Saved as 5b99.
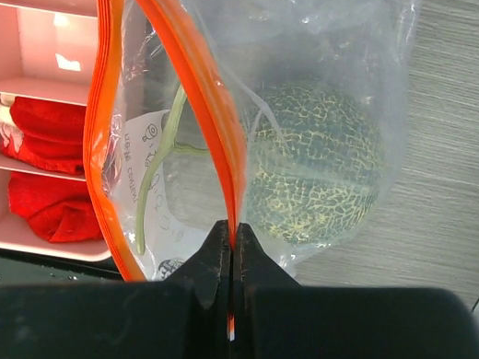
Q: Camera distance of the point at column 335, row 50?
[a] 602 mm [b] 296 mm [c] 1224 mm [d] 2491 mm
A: [b] 296 mm
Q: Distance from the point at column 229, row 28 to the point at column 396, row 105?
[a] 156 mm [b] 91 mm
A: [a] 156 mm
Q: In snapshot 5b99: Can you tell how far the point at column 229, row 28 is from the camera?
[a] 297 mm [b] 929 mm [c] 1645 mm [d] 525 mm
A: [a] 297 mm
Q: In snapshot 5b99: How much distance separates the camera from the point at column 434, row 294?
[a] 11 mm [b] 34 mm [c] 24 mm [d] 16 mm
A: [b] 34 mm
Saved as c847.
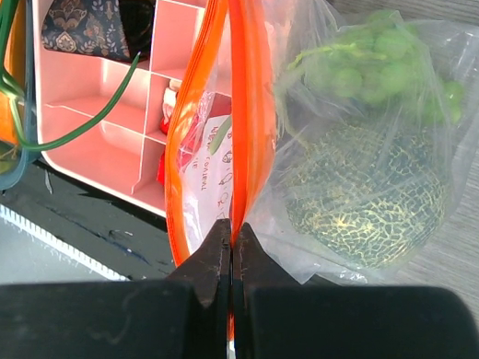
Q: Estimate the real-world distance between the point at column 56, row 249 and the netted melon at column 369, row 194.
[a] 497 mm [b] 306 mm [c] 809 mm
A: [a] 497 mm
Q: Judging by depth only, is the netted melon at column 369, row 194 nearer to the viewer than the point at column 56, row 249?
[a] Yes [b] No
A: [a] Yes
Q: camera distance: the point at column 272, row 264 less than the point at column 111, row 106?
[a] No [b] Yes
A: [b] Yes
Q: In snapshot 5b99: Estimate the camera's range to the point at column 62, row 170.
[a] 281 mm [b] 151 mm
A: [a] 281 mm
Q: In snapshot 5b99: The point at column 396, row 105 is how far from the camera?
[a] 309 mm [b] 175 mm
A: [a] 309 mm
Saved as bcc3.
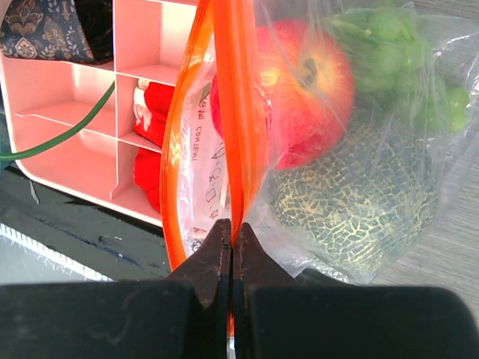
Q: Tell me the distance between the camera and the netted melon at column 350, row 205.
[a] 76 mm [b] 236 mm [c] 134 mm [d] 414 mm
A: [b] 236 mm
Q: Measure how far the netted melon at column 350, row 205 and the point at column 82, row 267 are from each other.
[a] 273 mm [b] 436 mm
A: [b] 436 mm
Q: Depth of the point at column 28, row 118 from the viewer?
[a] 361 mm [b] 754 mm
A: [a] 361 mm
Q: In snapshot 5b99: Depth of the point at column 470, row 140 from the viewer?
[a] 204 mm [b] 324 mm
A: [b] 324 mm
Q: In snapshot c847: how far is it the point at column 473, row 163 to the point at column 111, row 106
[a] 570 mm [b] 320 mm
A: [b] 320 mm
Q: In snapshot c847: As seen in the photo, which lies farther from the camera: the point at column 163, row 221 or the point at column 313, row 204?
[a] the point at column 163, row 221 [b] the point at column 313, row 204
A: [a] the point at column 163, row 221
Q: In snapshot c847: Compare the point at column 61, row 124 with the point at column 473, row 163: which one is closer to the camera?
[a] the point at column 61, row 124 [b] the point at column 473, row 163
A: [b] the point at column 473, row 163
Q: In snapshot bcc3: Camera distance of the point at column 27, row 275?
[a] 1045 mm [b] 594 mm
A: [b] 594 mm
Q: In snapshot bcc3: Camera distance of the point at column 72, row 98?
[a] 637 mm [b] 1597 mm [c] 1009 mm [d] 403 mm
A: [d] 403 mm
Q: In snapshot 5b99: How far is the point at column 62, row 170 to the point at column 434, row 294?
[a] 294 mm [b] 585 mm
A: [a] 294 mm
